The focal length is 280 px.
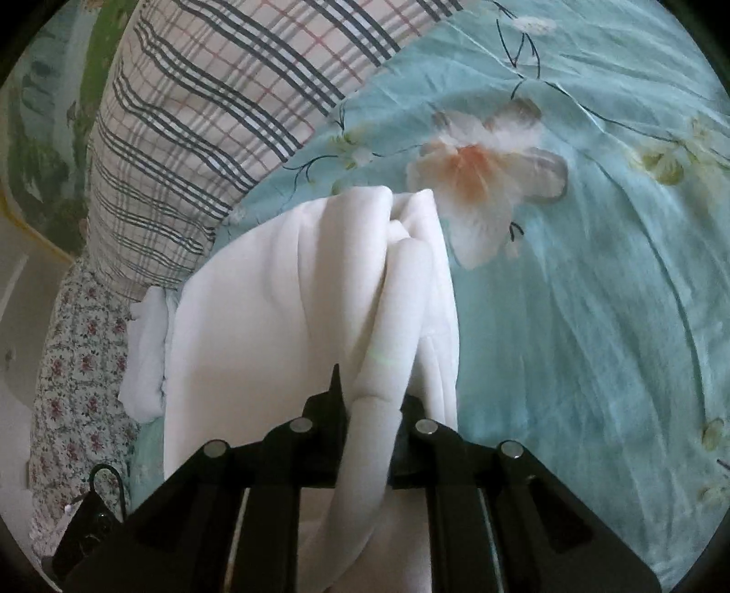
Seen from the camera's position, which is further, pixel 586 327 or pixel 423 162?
pixel 423 162

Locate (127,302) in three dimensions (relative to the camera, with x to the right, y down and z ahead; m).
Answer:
(-0.721, 0.005, 0.644)

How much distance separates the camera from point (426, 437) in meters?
0.076

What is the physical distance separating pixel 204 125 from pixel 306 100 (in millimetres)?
129

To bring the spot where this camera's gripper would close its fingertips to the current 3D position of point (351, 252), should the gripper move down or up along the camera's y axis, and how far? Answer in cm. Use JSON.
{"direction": "up", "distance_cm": 5.6}

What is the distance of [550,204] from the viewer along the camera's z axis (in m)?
0.094

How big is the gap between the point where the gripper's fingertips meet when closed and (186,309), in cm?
17.1

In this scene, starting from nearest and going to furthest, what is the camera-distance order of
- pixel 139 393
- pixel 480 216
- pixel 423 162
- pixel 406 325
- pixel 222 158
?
pixel 406 325
pixel 480 216
pixel 423 162
pixel 222 158
pixel 139 393

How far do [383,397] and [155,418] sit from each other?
0.709 metres

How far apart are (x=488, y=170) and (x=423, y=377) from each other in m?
0.104

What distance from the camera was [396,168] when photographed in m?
0.186

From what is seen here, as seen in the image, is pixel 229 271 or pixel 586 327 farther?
pixel 229 271

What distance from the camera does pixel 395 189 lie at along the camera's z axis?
0.185 m

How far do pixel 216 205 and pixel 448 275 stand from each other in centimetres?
36.2

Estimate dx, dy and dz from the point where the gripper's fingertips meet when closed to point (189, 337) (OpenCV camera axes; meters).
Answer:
(-0.139, -0.007, 0.064)

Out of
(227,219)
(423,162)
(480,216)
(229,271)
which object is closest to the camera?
(480,216)

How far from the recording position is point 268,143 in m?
0.281

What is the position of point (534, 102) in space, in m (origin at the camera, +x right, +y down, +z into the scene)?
(0.101, -0.116, 0.111)

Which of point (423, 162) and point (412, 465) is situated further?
point (423, 162)

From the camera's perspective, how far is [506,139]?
0.391ft

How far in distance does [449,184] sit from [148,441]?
2.702ft

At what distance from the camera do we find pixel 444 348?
10.7 cm

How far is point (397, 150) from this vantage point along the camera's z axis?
187 millimetres

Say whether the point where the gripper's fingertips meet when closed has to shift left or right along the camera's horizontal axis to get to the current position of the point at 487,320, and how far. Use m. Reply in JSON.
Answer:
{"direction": "right", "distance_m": 0.049}

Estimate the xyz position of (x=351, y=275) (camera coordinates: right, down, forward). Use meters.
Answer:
(-0.004, -0.010, 0.108)

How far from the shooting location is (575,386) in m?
0.071

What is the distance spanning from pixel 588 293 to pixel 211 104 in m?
0.365
